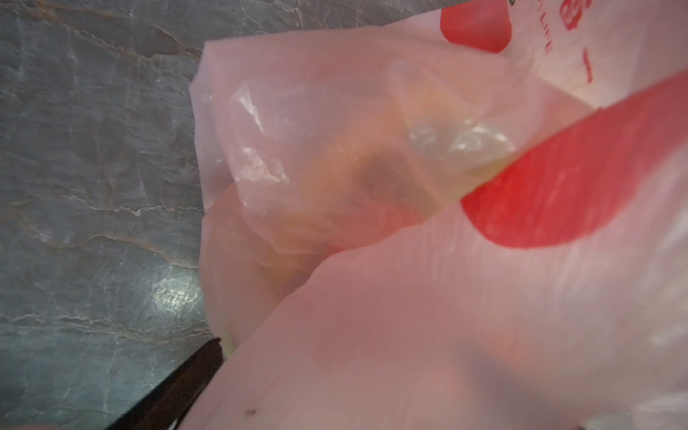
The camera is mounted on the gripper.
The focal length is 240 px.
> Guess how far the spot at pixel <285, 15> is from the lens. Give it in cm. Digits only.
14.5
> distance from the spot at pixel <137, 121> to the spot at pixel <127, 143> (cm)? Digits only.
1.2
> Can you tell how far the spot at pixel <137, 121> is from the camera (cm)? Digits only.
12.8
